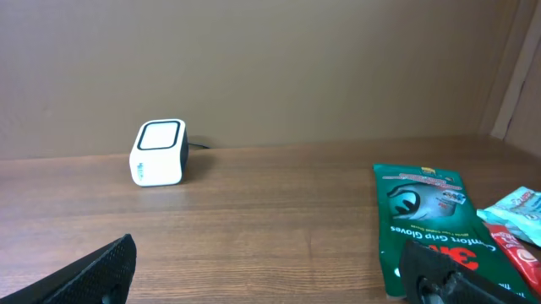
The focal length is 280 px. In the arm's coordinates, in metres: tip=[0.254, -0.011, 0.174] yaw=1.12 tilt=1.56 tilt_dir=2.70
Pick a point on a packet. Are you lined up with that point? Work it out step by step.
Packet: pixel (516, 212)
Where the gripper would land, going straight down: below the picture
Gap right in the picture ~ 0.306 m
Gap up in the picture ~ 0.211 m
Picture right, in the arm's axes = (cos(yaw), sin(yaw)) = (cos(1.12), sin(1.12)) = (0.436, 0.900)
Picture up, in the arm's axes = (-sin(yaw), cos(yaw)) = (-0.900, 0.436)
Move = gap right * picture right + gap up * picture up = 0.306 * (0.436, 0.900) + 0.211 * (-0.900, 0.436) = (-0.056, 0.367) m
New position = tip + move = (0.254, -0.011) + (-0.056, 0.367) = (0.198, 0.356) m
Length of the move = sqrt((-0.056)**2 + 0.367**2) = 0.371 m
Lined up (within 0.02 m)? 0.371 >= 0.02, so no
